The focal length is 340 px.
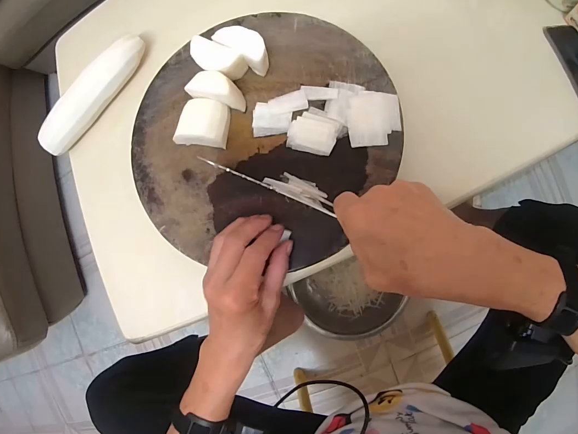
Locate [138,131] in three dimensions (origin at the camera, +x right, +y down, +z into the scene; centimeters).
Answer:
(-18.4, -10.7, 37.8)

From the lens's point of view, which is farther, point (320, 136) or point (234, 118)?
point (234, 118)

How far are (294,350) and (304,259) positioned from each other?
0.590m

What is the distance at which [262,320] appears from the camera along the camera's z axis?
0.294m

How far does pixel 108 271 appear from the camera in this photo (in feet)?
1.368

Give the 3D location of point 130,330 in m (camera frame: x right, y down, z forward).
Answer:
(-0.214, 0.153, 0.403)

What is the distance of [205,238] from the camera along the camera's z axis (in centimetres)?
35.0

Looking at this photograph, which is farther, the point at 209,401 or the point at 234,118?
the point at 234,118

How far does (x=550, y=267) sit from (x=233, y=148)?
1.034ft

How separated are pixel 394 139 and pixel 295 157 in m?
0.104

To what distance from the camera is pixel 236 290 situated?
0.268 meters

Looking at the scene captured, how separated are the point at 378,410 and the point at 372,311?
467mm

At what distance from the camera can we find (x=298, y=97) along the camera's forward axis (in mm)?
341

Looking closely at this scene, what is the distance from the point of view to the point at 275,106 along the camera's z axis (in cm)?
34.3

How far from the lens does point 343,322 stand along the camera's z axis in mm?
794

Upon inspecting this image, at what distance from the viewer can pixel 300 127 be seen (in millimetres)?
328

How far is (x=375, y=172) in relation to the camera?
0.325 m

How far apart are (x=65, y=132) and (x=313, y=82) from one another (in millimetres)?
343

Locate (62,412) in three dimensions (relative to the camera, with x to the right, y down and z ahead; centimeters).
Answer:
(-90.4, 77.5, 95.6)

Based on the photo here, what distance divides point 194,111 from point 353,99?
0.166 meters
